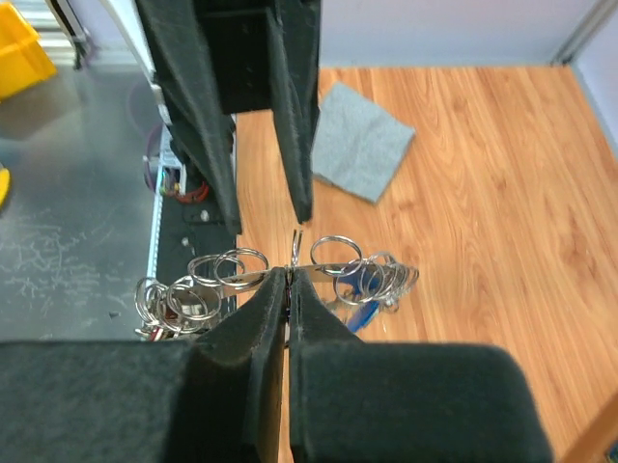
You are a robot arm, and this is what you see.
> From the camera, how far is the surface at <82, 59>?
About 720 millimeters.
> Can you tell if the surface at <306, 139> is closer to the camera than the surface at <29, 162>? Answer yes or no.
Yes.
> I need to know which of the surface at <225, 177> and the surface at <421, 54> is farther from the camera.
The surface at <421, 54>.
> How much is the distance from the surface at <421, 54> to the surface at <29, 162>?
About 791 millimeters.
